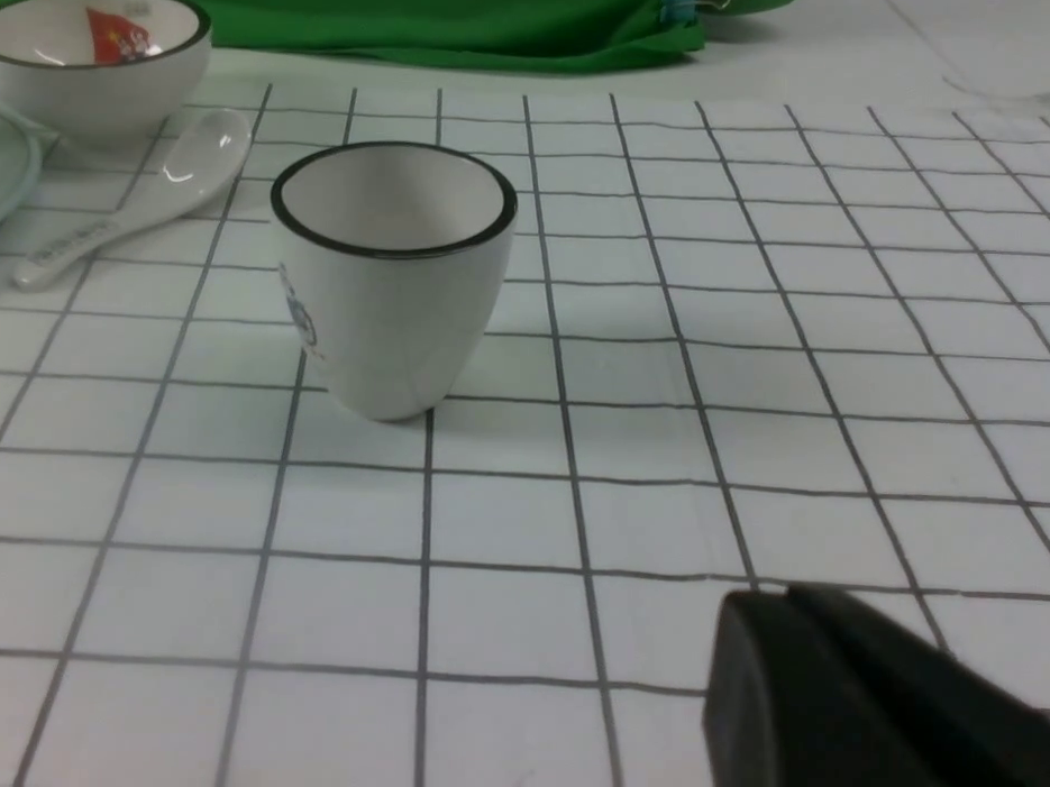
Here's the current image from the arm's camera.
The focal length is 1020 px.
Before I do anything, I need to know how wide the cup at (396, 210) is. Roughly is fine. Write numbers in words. seven centimetres
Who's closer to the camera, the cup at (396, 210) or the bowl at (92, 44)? the cup
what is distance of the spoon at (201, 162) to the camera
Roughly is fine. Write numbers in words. forty-six centimetres
